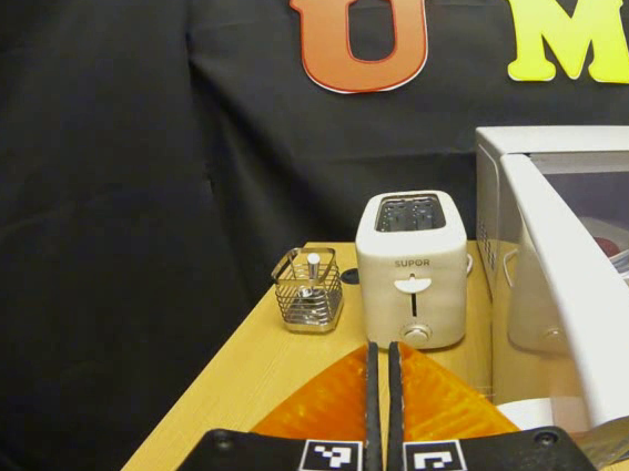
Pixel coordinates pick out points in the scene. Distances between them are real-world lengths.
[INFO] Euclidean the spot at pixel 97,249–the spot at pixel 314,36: 68.1 centimetres
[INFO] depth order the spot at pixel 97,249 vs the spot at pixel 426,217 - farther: the spot at pixel 97,249
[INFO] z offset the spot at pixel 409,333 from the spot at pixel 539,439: 32.5 centimetres
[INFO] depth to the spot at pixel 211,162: 79.6 centimetres
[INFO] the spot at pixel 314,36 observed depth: 65.8 centimetres
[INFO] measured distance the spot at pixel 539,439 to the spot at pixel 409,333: 33.7 centimetres
